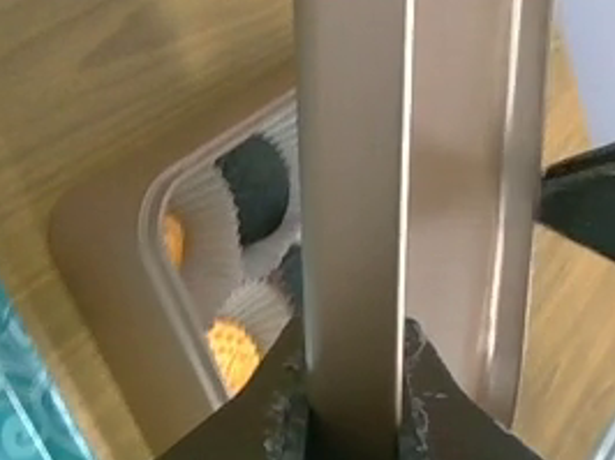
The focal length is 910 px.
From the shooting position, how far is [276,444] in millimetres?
91

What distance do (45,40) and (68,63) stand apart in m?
0.011

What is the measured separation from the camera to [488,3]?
222mm

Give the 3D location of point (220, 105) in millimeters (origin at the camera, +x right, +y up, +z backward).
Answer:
(-35, 52, -377)

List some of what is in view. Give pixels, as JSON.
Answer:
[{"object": "lid", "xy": [415, 17]}]

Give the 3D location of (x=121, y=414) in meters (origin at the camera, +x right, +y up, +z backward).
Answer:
(-0.069, -0.069, -0.344)

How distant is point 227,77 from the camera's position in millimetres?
394

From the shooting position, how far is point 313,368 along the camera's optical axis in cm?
9.9

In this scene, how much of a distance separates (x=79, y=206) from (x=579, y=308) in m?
0.428

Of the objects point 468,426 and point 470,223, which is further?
point 470,223

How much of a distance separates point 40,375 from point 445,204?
0.515 feet

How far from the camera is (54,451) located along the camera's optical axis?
0.314 m

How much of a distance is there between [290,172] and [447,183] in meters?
0.185

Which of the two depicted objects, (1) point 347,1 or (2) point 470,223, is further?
(2) point 470,223

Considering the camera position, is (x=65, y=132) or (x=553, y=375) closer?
(x=65, y=132)

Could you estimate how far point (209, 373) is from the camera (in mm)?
306

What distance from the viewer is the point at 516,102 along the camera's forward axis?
0.252m

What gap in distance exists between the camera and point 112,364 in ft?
1.106
